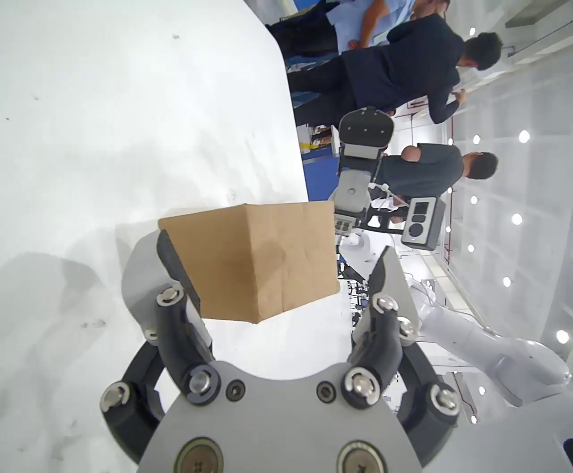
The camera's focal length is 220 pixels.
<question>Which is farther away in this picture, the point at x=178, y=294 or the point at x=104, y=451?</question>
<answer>point at x=104, y=451</answer>
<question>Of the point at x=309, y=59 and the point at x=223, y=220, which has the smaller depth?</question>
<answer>point at x=223, y=220</answer>
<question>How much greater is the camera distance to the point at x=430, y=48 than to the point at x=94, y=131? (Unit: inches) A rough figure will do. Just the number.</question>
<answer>37</answer>
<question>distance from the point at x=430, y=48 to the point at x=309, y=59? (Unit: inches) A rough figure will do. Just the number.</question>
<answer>51</answer>
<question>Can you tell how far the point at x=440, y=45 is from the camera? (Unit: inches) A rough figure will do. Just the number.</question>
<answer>41</answer>
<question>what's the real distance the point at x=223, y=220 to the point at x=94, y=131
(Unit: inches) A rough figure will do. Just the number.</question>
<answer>4</answer>
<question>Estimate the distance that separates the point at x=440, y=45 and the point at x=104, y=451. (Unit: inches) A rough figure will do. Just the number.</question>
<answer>71</answer>
